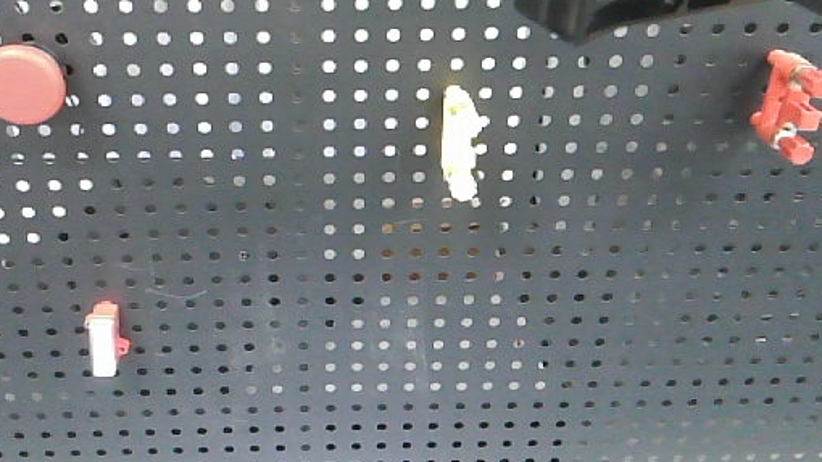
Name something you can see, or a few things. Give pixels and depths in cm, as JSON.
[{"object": "large red push button", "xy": [21, 84], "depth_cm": 36.4}, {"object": "black perforated pegboard panel", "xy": [194, 153], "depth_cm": 40.8}]
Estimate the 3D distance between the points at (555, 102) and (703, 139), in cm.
8.4
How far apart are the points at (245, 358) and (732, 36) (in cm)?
31.5
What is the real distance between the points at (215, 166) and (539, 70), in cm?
17.2
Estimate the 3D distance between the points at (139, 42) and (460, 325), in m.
0.238
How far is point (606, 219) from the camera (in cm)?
43.6
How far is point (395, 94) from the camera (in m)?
0.399
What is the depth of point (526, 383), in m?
0.482
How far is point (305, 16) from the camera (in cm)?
37.9
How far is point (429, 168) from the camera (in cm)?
41.6
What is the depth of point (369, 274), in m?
0.445
